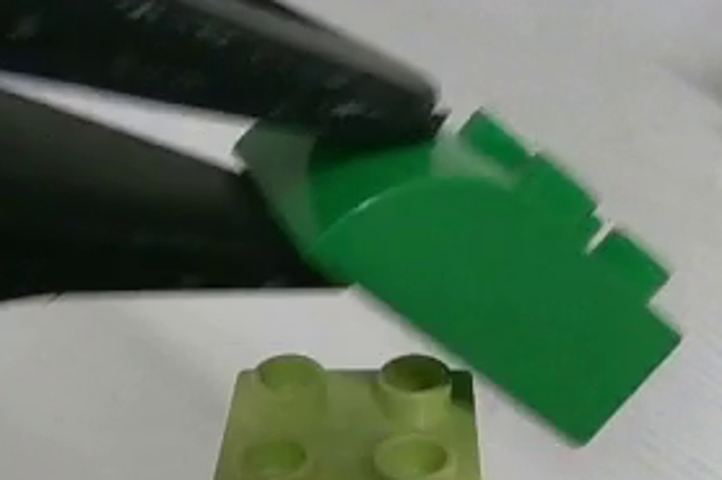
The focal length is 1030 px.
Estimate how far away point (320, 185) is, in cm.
10.5
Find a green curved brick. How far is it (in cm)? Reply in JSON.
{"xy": [460, 229], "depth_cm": 10.5}
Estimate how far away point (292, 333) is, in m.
0.37
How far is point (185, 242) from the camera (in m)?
0.10
